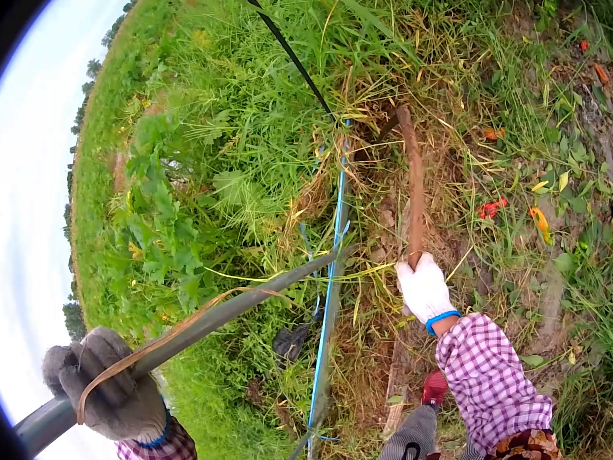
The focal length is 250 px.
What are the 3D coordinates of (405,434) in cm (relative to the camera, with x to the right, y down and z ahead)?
(26.8, 60.1, 48.7)

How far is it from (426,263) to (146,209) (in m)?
1.04

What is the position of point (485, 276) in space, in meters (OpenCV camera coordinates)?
(0.563, 0.143, 0.612)

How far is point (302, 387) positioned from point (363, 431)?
0.37 m

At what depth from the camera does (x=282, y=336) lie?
3.428 feet

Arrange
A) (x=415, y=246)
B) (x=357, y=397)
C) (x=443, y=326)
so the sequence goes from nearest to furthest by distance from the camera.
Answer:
(x=443, y=326) → (x=415, y=246) → (x=357, y=397)

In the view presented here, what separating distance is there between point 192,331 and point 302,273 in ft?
0.94

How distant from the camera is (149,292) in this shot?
111.4cm

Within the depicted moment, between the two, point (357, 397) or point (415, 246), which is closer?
point (415, 246)

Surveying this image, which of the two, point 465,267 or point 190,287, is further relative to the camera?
point 190,287

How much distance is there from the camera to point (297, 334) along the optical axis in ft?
2.96

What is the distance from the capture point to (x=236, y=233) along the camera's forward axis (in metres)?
1.17

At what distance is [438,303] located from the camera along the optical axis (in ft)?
0.96

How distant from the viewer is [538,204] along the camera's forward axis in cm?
49.5

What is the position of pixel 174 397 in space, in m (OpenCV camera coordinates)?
(-1.124, 1.312, 1.421)

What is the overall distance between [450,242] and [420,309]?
49.4 centimetres

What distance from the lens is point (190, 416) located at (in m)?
1.21

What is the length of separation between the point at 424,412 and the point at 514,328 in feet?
1.42

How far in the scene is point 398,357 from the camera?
78.8 centimetres

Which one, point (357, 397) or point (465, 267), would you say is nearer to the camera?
point (465, 267)

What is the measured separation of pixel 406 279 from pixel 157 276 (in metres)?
0.95

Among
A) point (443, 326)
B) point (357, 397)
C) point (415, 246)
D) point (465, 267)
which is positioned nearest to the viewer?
point (443, 326)

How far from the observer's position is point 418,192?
1.333 feet
